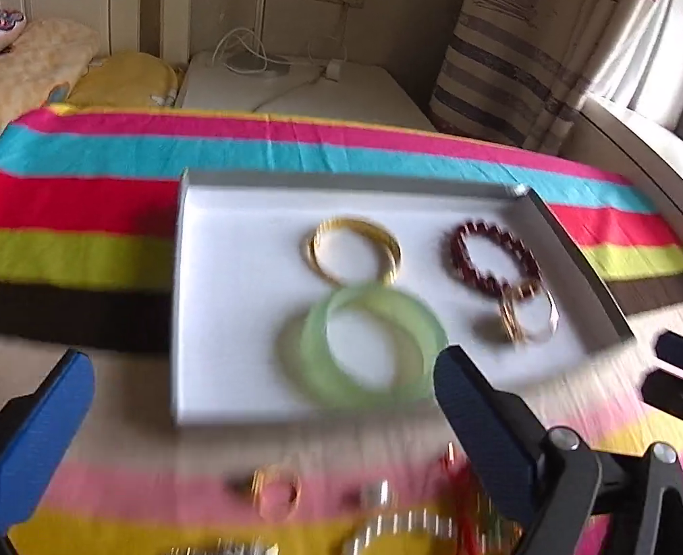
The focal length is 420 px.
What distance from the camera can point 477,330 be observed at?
25.1cm

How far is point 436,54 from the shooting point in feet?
3.360

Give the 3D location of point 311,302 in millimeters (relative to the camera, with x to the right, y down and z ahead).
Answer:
(-17, 14, 235)

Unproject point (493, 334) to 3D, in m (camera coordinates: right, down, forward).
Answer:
(0.098, 0.037, 0.252)

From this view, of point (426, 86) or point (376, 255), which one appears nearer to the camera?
point (376, 255)

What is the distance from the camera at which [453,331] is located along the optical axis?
24.6 cm

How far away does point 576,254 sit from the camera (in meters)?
0.291

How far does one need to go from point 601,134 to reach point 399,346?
62.0cm

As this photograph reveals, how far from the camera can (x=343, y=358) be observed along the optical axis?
214 mm

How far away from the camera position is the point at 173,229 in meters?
0.251

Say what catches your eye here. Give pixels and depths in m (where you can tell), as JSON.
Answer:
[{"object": "white tray", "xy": [225, 265], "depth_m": 0.237}, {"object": "white nightstand", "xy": [333, 90], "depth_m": 0.826}, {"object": "gold bangle", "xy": [314, 241]}, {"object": "gold ornament", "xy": [525, 316], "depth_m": 0.270}, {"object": "pearl bracelet", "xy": [360, 543]}, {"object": "green jade bangle", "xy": [313, 360]}]

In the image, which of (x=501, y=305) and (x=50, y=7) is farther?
(x=50, y=7)

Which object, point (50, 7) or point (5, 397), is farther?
point (50, 7)

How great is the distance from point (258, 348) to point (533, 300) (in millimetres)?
198

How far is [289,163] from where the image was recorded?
1.095 ft

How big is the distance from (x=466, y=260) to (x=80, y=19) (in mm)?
1008

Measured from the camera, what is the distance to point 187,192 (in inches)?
9.91

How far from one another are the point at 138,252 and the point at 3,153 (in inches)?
6.91
